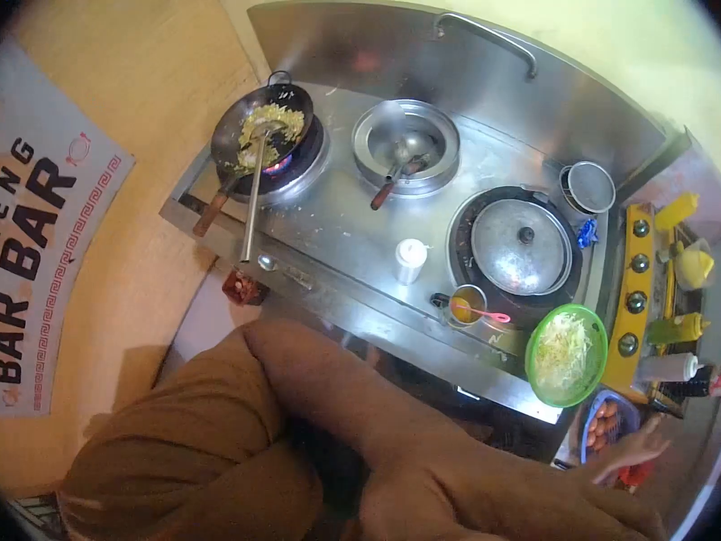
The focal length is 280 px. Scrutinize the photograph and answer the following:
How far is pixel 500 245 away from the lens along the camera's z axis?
1.786ft

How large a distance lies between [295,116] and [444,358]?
0.82 meters

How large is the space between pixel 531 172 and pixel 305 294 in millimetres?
748

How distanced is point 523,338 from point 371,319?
389 millimetres

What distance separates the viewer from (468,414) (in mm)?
812

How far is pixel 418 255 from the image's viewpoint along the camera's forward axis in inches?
20.05

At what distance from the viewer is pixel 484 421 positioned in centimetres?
78.2

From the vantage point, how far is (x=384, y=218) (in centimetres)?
73.3

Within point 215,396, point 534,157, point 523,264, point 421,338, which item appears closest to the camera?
point 215,396

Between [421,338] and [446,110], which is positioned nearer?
[421,338]

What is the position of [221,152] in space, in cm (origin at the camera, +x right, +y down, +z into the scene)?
(-44.8, -38.0, 75.8)

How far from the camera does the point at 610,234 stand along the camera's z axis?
0.57m

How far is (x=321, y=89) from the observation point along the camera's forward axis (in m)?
0.88

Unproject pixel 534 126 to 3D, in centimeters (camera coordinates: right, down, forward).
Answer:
(58.8, -48.3, 70.5)

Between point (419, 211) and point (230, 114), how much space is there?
69.6 cm

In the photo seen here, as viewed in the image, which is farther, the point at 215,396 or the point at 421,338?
the point at 421,338

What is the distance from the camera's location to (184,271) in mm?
1223

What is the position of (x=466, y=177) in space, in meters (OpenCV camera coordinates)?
(0.308, -0.269, 0.730)

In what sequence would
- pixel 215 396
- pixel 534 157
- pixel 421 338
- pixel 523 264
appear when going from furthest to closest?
1. pixel 534 157
2. pixel 421 338
3. pixel 523 264
4. pixel 215 396

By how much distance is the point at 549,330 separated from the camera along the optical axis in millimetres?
520

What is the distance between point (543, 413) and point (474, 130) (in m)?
0.82

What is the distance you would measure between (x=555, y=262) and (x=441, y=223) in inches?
12.37

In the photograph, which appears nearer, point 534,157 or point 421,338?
point 421,338
